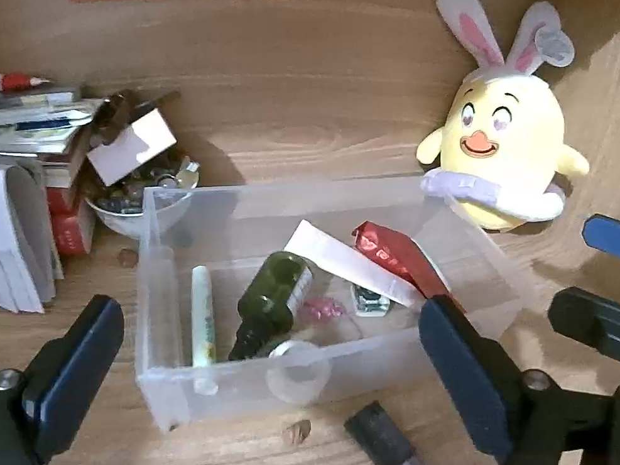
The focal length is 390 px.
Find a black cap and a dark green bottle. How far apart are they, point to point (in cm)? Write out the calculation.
Black cap: at (398, 456), depth ~ 17.5 cm
Dark green bottle: at (272, 299), depth ~ 25.2 cm
Offset in the image plane ~ 10.7 cm
Depth offset = 25.2 - 17.5 = 7.7 cm
Distance = sqrt(offset in the image plane**2 + depth offset**2) = sqrt(10.7**2 + 7.7**2) = 13.2 cm
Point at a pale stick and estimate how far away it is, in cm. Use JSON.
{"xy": [203, 315], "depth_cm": 26.5}
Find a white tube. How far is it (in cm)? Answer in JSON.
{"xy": [348, 264], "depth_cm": 30.3}
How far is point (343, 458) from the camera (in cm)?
19.6
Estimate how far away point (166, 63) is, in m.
0.34
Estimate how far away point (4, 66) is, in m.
0.30
